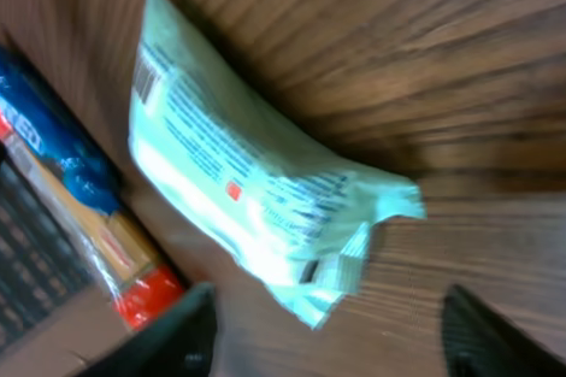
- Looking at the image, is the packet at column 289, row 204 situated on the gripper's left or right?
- left
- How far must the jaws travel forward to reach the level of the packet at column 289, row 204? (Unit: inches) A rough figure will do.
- 1 in
